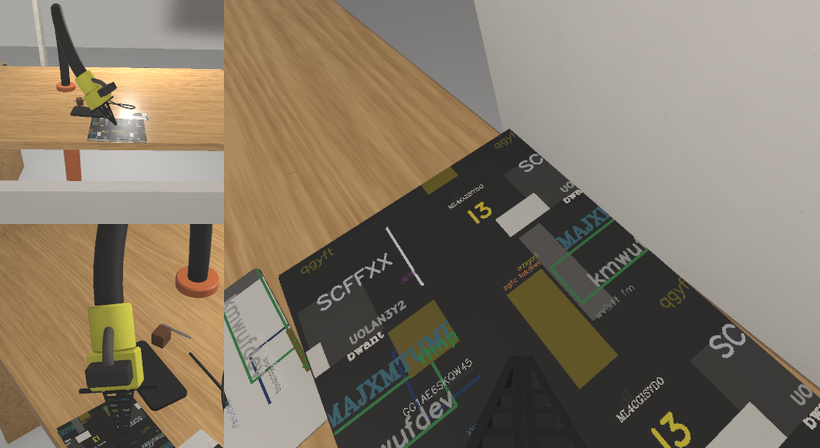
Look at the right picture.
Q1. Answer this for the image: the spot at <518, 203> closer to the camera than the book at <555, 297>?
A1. nope

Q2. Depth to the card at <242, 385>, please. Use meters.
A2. Close to 0.137 m.

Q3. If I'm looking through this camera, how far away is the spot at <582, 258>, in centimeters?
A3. I'd say 13.7 cm.

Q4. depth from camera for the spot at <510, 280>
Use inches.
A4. It's roughly 5.4 in from the lens.

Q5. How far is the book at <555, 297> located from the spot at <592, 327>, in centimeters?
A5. Roughly 1.6 cm.

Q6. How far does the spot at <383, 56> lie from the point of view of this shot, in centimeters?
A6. Looks like 24.9 cm.

